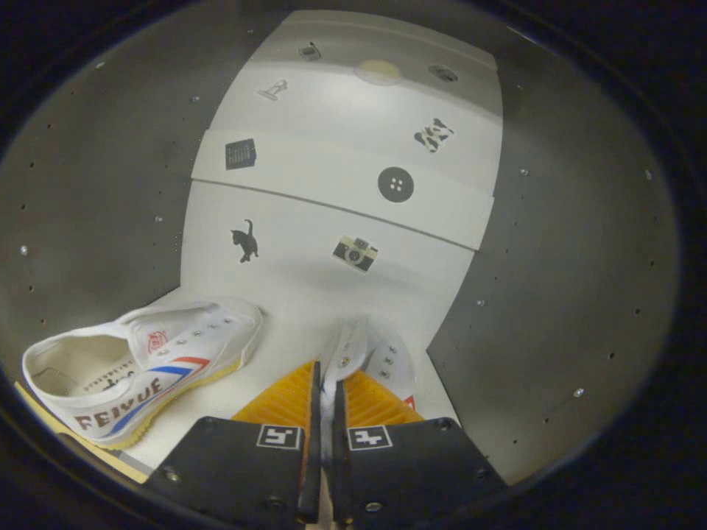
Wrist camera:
<question>Which of pixel (204, 285) and pixel (468, 379) is at the front, depth-wise? Answer in a sentence.</question>
<answer>Depth-wise, of pixel (204, 285) and pixel (468, 379), the nearer is pixel (468, 379).</answer>
<question>which one closer to camera, pixel (514, 369) or pixel (273, 246)? Answer in a sentence.</question>
<answer>Weighing pixel (514, 369) against pixel (273, 246) for camera distance, the nearer is pixel (514, 369).</answer>
<question>Let me know whether pixel (337, 375) is farther from the camera than 2 inches.</question>
<answer>yes</answer>
<question>Guess how far pixel (512, 218) is from the lens. Answer in a sentence.</question>
<answer>Along the camera's viewing axis, pixel (512, 218) is 7.7 inches out.</answer>
